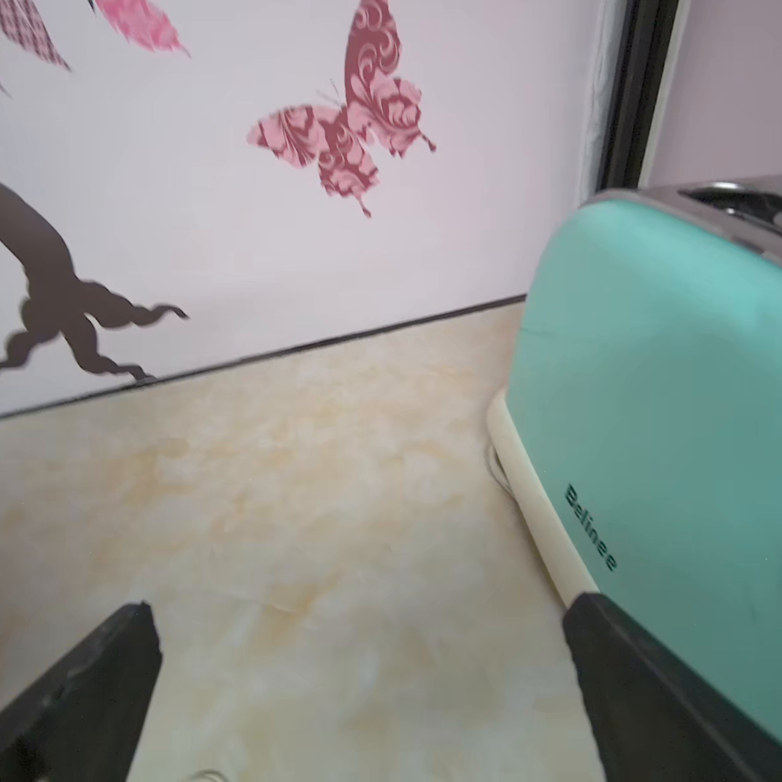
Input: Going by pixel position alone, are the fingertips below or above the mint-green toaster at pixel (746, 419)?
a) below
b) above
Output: a) below
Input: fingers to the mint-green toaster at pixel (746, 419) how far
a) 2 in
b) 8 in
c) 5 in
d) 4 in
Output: c) 5 in
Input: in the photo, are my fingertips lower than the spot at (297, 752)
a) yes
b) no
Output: b) no
